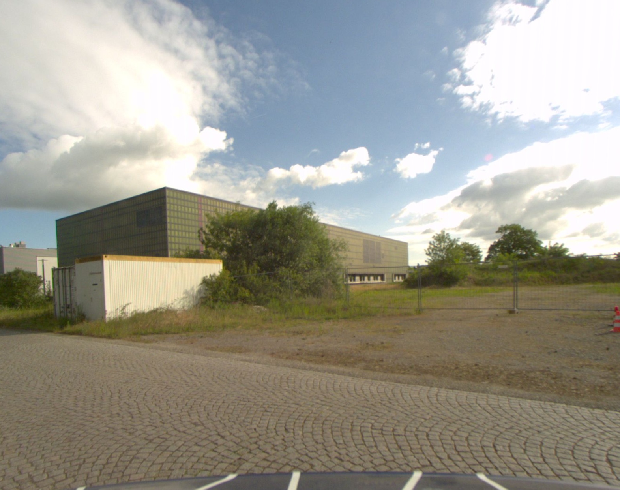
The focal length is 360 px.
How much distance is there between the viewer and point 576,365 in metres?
6.48

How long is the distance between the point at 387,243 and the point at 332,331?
67.5 m

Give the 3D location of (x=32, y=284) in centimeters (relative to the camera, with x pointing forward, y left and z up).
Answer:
(2488, 1996, -282)

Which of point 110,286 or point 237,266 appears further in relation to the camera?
point 237,266

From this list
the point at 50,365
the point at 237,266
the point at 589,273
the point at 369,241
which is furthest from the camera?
the point at 369,241

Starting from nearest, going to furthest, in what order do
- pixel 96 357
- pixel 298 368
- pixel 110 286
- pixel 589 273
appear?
pixel 298 368 < pixel 96 357 < pixel 110 286 < pixel 589 273

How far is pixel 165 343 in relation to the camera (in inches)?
390

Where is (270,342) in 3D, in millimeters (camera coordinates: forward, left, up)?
(9409, 1079, -2637)

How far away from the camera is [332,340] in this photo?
973 centimetres

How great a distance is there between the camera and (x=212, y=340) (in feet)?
32.8

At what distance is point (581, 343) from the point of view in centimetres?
843

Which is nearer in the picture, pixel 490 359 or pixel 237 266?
pixel 490 359

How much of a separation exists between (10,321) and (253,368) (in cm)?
1501

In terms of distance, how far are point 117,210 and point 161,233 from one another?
26.3ft

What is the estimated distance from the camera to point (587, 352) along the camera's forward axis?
7.50 meters

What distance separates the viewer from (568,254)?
62.3m

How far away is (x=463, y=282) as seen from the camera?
49114 mm

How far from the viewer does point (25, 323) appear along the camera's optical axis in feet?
49.7

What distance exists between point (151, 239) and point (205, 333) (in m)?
25.4

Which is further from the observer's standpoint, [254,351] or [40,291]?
[40,291]

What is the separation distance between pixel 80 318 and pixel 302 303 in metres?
9.58

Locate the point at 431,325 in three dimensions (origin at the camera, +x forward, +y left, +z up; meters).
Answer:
(12.20, -4.13, -2.76)

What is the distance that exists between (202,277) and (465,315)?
11937 millimetres
